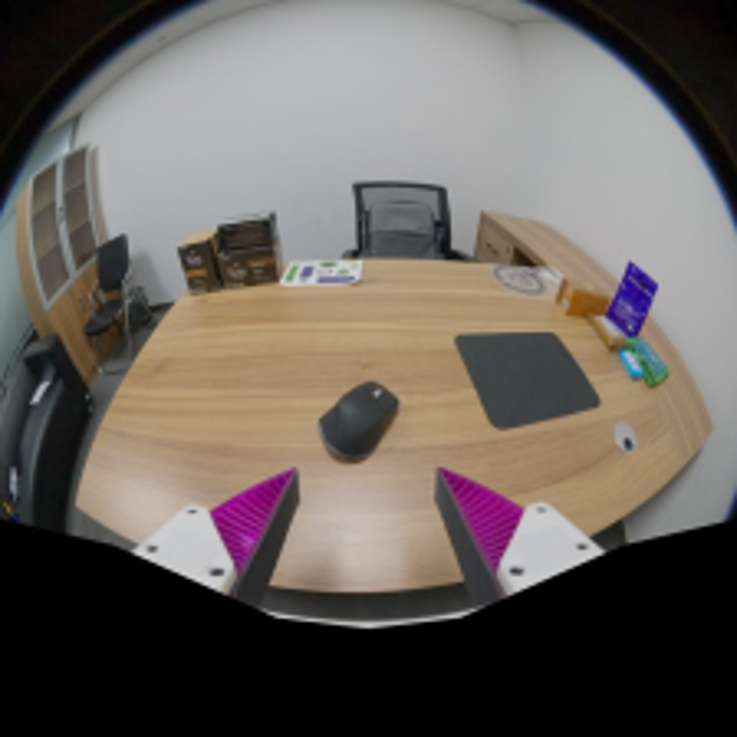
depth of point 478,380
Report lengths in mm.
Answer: 438 millimetres
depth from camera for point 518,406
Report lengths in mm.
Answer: 397 millimetres
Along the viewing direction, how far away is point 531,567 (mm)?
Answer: 61 millimetres
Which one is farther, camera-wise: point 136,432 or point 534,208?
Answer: point 534,208
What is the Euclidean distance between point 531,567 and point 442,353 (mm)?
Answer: 439 millimetres
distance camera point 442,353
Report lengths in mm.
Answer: 485 millimetres
